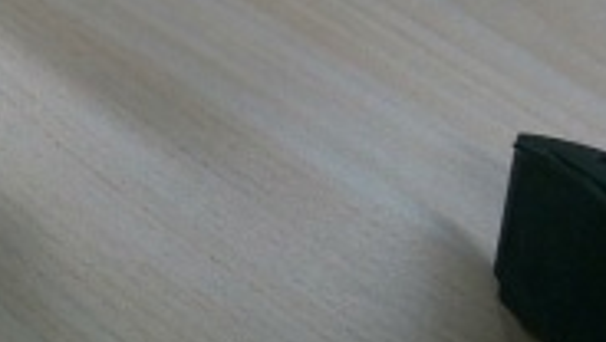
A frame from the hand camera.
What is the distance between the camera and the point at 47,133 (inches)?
4.3 inches
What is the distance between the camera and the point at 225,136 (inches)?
4.5 inches
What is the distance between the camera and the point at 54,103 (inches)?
4.4 inches
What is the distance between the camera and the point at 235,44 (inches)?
4.8 inches
